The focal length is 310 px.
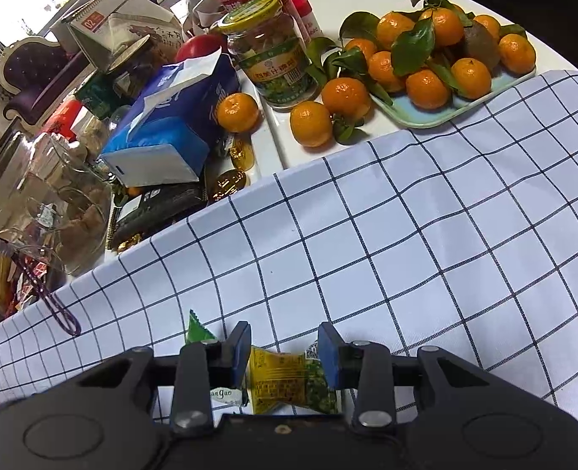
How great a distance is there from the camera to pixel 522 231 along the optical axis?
178 millimetres

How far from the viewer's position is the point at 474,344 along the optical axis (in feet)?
0.527

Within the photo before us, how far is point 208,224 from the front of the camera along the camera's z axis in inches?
10.11

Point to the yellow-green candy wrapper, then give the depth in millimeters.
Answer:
(290, 382), 170 millimeters

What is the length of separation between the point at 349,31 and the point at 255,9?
0.334 ft

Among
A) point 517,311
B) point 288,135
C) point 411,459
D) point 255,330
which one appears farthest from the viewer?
point 288,135

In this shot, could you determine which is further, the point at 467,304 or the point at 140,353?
the point at 467,304

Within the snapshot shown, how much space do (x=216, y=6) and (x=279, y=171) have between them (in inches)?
17.45

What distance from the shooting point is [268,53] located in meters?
0.262

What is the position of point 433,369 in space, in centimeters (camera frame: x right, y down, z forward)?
(3.9, 3.5, 7.2)

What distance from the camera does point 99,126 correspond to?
0.422 meters

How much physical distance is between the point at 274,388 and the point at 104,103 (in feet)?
1.412

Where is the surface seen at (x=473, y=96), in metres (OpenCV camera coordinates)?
(0.163, -0.125, 0.225)

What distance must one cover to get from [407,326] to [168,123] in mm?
258

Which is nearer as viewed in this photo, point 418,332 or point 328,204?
point 418,332

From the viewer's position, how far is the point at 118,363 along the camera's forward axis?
0.073 m

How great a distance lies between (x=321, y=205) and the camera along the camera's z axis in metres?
0.250

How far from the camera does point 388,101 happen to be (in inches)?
10.07
